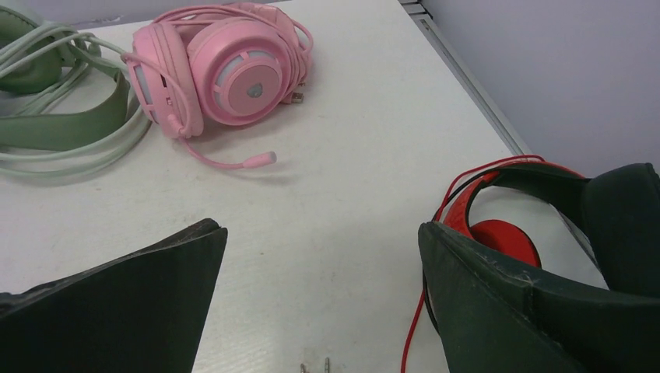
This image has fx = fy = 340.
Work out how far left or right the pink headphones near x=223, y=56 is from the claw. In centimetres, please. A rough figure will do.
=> left: 9 centimeters
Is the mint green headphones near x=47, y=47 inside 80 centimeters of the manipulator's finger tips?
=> yes
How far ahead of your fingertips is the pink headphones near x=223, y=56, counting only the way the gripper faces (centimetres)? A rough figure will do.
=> 19 centimeters
